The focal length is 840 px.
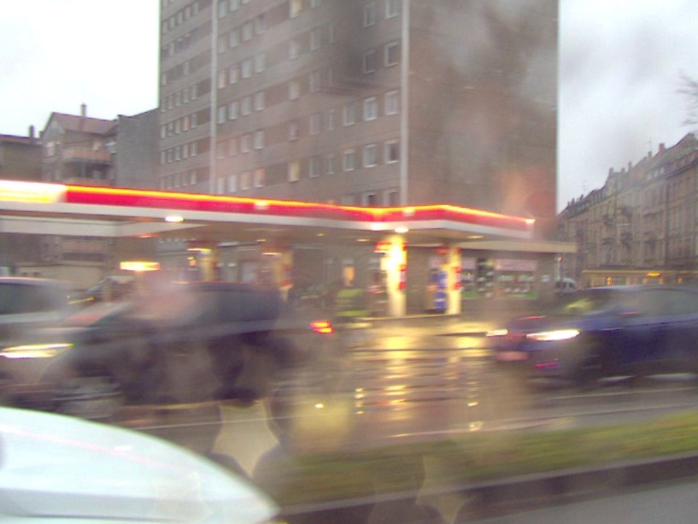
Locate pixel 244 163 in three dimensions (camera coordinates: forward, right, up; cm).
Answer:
(6393, -797, 718)

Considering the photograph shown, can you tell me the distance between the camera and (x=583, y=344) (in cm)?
1287

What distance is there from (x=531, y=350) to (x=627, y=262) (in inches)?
2437

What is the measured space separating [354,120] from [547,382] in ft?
27.8

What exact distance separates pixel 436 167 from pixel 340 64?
4448 centimetres

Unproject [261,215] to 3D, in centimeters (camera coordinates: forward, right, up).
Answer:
(3164, -330, 168)

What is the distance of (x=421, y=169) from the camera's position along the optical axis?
49.1 meters

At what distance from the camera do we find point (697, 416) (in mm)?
8020

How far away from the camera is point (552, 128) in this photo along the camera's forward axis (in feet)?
182

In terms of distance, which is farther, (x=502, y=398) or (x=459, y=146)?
(x=459, y=146)

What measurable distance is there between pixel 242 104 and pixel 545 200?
24598 mm

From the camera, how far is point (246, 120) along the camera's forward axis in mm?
63705

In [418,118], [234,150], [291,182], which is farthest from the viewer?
[234,150]

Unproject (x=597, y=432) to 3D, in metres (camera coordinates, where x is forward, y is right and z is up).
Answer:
(7.02, 2.06, -1.36)

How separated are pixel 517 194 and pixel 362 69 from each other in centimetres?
4917

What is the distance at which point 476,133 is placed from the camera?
51437mm

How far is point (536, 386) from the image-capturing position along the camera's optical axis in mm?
12890

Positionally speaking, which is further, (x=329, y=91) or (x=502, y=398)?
(x=502, y=398)

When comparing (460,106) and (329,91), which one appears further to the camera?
(460,106)

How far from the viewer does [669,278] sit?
3740 centimetres

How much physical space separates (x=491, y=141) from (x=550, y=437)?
4678cm

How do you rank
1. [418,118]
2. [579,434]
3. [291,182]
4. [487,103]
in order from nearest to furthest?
[579,434]
[418,118]
[487,103]
[291,182]

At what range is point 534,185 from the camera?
2145 inches
